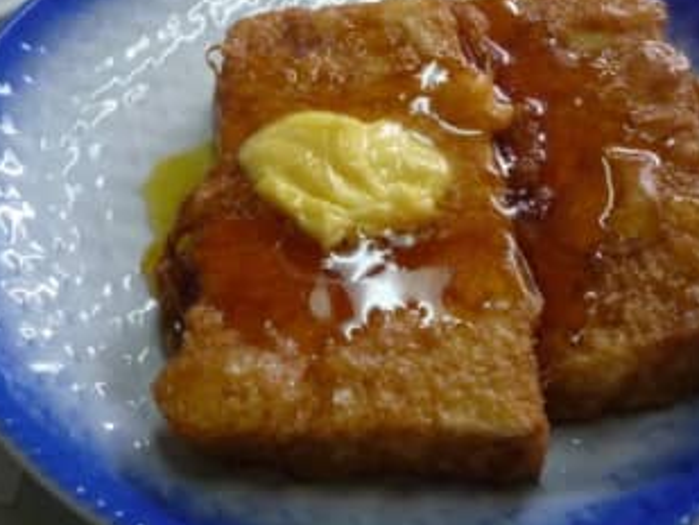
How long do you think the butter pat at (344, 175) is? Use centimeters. Roughly 5cm at its longest.
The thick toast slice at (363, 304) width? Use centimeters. Best guess: 8cm.
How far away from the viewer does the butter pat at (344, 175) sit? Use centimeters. Roughly 33cm.
